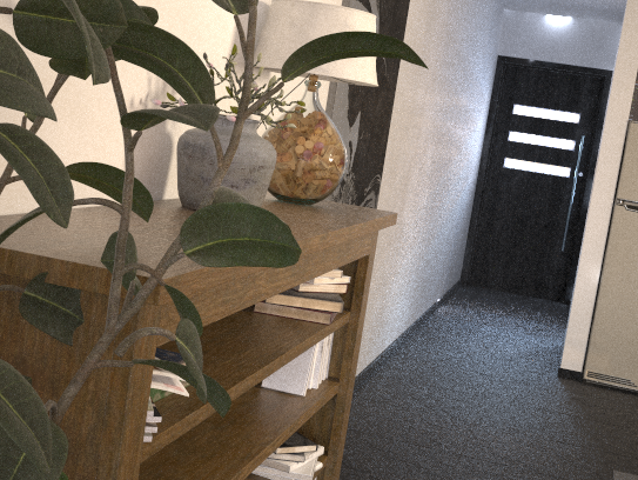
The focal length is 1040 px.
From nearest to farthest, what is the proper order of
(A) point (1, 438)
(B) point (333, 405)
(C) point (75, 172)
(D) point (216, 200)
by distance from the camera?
(A) point (1, 438) < (D) point (216, 200) < (C) point (75, 172) < (B) point (333, 405)

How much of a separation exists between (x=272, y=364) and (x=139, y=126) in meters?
1.32

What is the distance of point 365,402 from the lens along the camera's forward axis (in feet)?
17.9

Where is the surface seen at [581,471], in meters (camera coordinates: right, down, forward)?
(1.22, 1.07, 4.86)

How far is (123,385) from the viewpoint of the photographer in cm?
157

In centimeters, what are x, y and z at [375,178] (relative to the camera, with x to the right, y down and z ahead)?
(28, -30, 514)

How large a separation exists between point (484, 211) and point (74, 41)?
9453mm

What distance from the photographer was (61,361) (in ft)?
5.24

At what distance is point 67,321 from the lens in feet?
5.19

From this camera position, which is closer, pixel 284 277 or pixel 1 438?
pixel 1 438

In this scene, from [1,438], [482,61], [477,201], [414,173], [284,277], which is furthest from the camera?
[477,201]

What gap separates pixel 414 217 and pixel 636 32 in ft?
5.96

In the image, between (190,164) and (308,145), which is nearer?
(190,164)

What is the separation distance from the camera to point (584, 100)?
10.0 meters

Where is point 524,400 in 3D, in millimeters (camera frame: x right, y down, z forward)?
(1192, 930, 6044)

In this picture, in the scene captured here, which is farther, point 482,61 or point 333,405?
point 482,61

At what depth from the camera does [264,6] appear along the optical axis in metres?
3.16

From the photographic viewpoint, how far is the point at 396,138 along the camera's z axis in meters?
5.67

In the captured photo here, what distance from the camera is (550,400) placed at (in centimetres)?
614

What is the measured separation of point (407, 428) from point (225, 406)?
384cm

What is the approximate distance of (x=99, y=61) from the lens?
92 centimetres

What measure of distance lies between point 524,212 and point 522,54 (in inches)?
60.4

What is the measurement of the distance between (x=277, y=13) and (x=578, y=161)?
24.6ft
